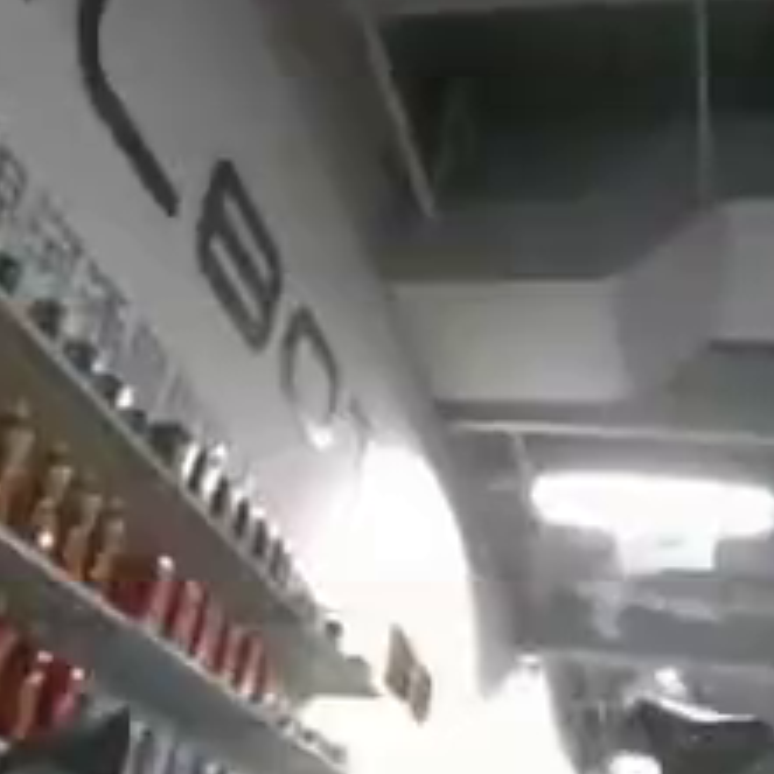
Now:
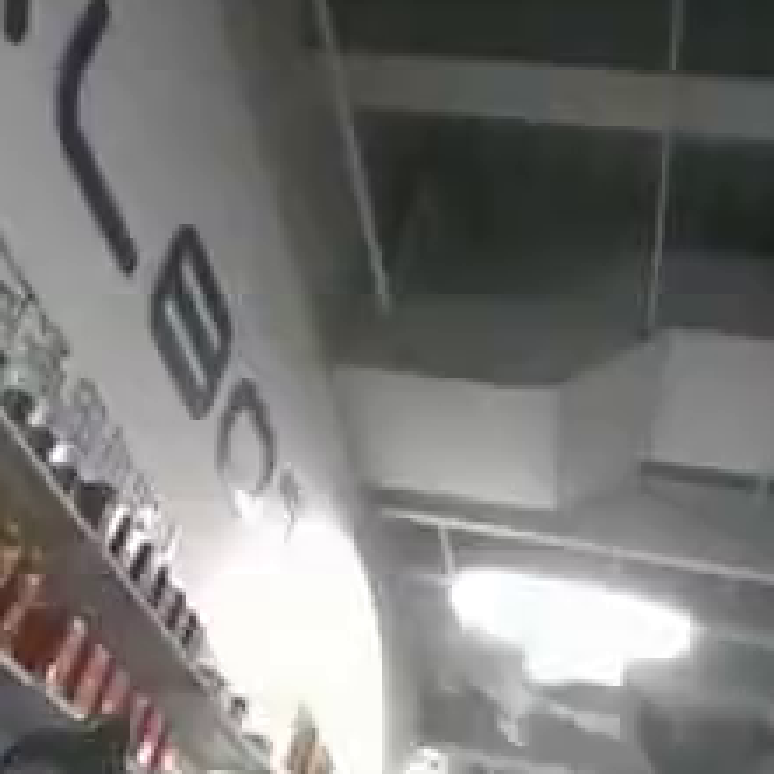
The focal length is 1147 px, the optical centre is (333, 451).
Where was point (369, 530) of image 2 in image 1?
[441, 443]
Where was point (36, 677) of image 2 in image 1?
[134, 618]
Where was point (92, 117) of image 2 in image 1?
[114, 62]
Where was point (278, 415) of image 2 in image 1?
[337, 338]
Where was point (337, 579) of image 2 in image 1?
[415, 495]
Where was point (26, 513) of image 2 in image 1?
[102, 460]
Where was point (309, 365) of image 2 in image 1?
[362, 285]
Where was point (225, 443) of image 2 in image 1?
[289, 371]
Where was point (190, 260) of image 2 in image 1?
[231, 194]
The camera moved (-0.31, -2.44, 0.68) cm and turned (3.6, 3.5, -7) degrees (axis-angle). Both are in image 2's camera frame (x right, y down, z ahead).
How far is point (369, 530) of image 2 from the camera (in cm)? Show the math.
Match in image 1: (441, 443)
Lens distortion: small
With the camera's turn undone = (441, 443) rotated by (-3.6, -3.5, 7) degrees = (367, 524)
Parallax in y = 524 − 530 = -6 px, too small to triangulate
Estimated depth ≈ 495.2 cm
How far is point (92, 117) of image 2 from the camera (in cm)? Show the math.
Match in image 1: (114, 62)
Lens distortion: small
With the camera's turn undone = (114, 62) rotated by (-3.6, -3.5, 7) degrees = (90, 109)
Parallax in y = 109 − 117 = -8 px, too small to triangulate
Estimated depth ≈ 251.2 cm
